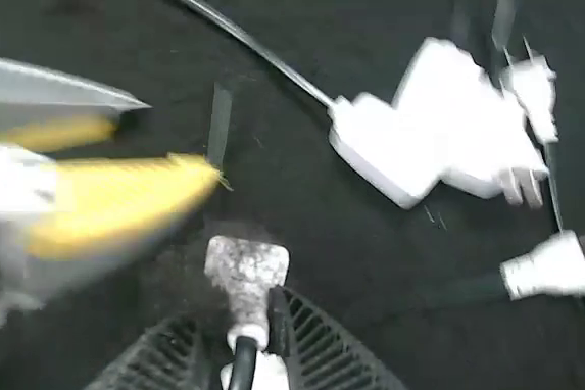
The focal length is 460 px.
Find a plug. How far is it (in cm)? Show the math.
Pixel: (567, 264)
Opposite edges: (543, 243), (566, 295)
Span in the image = √((566 - 543)² + (295 - 243)²) = 57 px
Actual span ≈ 2.7 cm
Distance from the camera = focal length × actual span / span in the image = 460 × 2.7 / 57 = 21.8 cm
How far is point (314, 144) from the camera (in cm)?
23.5
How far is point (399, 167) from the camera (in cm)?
21.9
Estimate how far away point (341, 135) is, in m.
0.23
